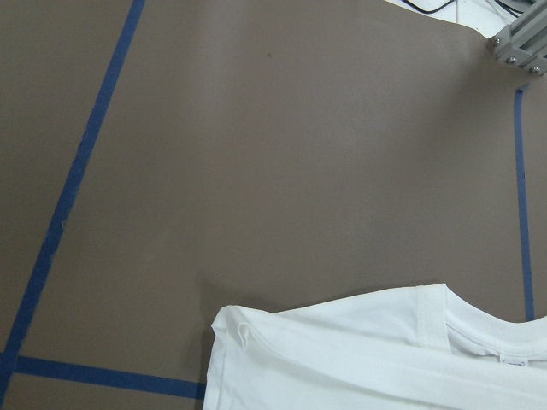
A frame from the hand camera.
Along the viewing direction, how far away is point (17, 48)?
30.2 centimeters.
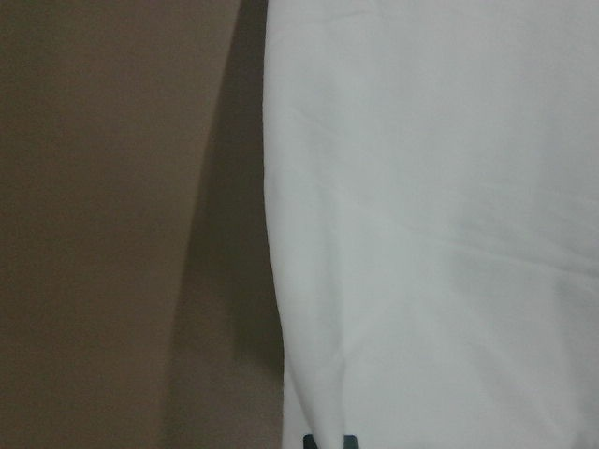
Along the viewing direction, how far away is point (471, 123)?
22.5 centimeters.
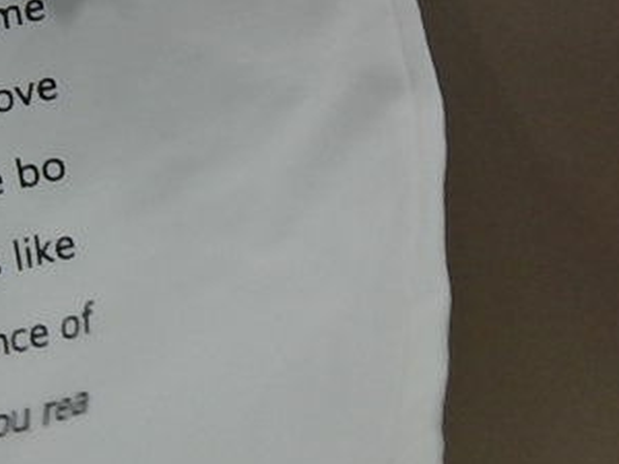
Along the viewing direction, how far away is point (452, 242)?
24.8 centimeters.
